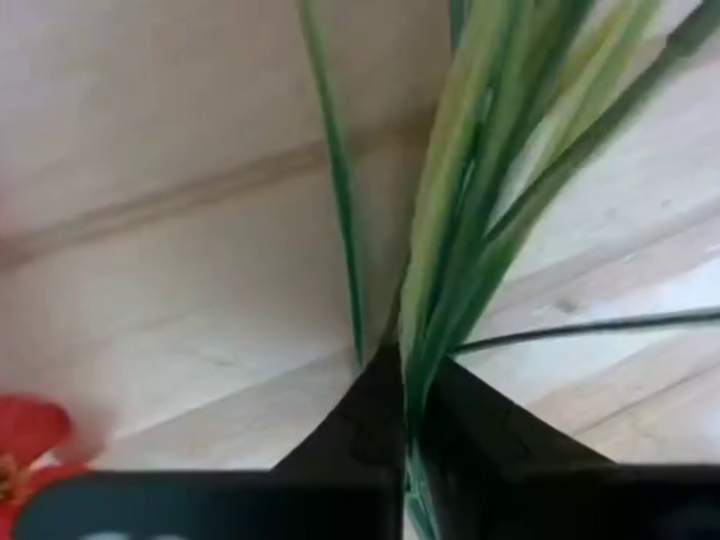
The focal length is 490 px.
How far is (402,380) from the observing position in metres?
0.087

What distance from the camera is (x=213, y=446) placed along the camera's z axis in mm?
110

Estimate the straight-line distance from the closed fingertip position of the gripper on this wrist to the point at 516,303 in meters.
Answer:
0.035

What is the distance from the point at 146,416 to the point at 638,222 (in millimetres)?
127

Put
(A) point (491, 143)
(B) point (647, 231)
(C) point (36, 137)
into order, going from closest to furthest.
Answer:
(C) point (36, 137) → (A) point (491, 143) → (B) point (647, 231)

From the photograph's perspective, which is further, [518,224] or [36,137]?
[518,224]

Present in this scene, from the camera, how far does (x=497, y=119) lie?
3.55 inches

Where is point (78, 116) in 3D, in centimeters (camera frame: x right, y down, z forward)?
(-4.2, -2.3, 7.1)

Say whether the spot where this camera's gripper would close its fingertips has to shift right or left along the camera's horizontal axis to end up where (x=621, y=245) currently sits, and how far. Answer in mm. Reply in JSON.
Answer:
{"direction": "right", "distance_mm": 59}

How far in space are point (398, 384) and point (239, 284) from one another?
3.6 cm

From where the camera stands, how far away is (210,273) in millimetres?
90

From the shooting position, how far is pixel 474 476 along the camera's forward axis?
64 mm

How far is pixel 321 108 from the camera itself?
0.272 ft

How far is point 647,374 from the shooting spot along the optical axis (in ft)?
0.534

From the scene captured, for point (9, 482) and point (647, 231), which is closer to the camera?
point (9, 482)

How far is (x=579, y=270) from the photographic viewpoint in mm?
126

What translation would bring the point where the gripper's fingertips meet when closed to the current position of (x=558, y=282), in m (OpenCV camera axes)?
(0.042, -0.017, 0.016)

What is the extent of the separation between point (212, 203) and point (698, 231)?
5.24 inches

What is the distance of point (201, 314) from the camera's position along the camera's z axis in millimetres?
93

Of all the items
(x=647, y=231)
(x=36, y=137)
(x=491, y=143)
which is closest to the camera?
(x=36, y=137)

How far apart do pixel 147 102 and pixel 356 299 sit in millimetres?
54

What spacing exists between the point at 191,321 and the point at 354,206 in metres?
0.039

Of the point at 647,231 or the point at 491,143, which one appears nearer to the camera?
the point at 491,143

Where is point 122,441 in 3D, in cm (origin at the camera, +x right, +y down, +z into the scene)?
(-4.9, 3.6, 9.9)

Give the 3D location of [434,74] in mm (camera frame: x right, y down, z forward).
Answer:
(13, -35, 87)

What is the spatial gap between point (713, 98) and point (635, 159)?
0.024 m

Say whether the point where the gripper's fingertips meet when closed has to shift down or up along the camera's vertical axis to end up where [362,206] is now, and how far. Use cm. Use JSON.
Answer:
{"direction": "up", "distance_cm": 3.3}
